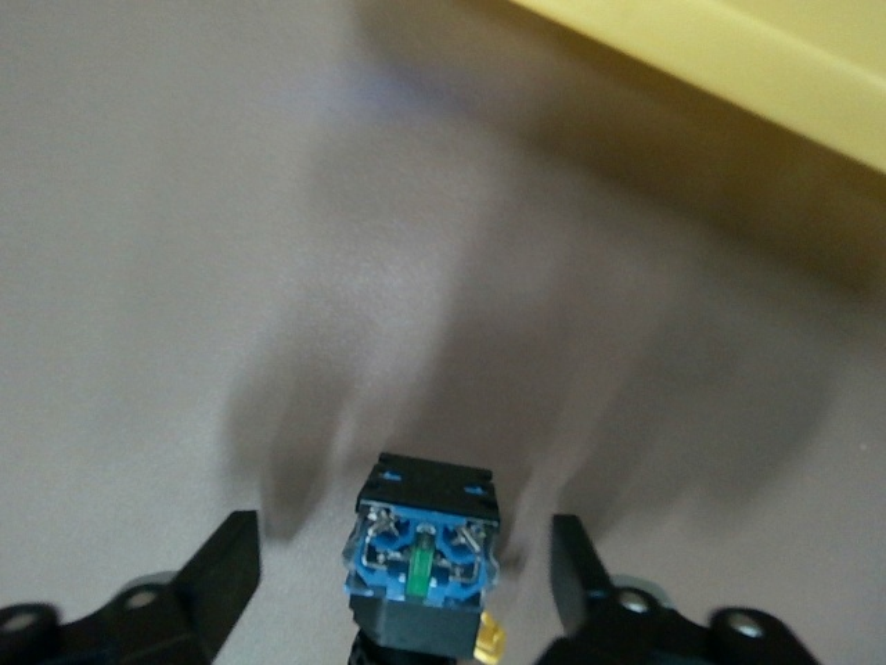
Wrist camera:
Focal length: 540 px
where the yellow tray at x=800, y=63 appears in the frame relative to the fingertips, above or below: above
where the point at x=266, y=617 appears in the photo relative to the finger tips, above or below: below
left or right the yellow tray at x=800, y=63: right
